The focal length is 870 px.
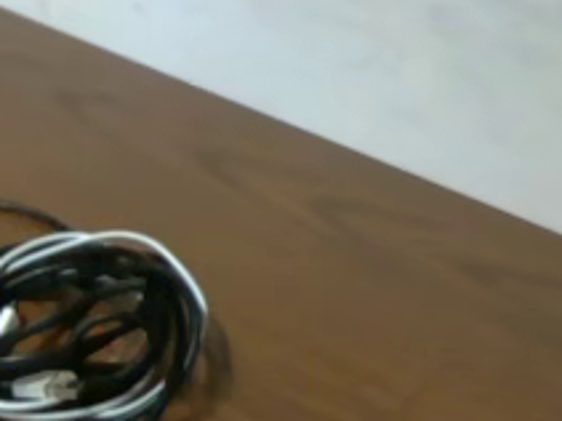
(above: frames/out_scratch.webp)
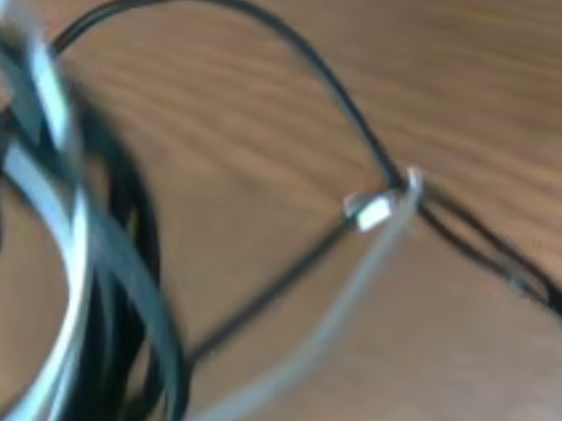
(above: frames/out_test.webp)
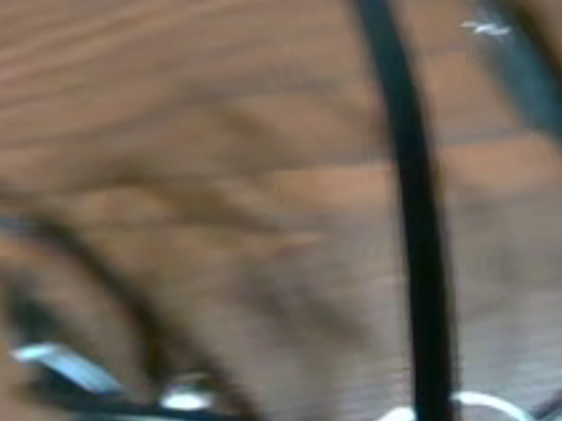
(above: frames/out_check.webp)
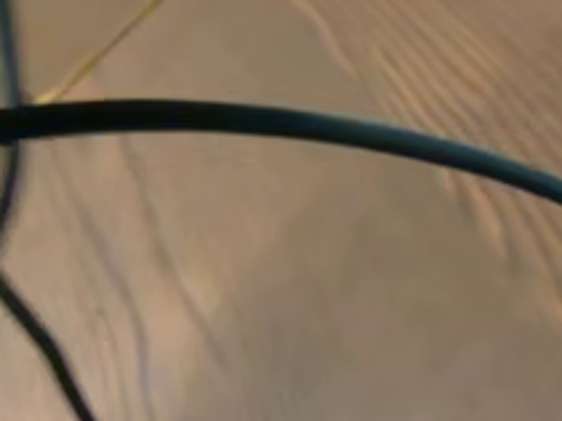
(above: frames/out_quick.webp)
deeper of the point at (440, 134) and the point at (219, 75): The point at (219, 75)
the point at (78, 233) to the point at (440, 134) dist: 0.348m
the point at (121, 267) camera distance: 0.703m
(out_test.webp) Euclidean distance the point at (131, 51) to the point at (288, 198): 0.170m
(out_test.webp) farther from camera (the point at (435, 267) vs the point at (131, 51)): The point at (131, 51)
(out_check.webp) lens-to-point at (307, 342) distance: 0.287m
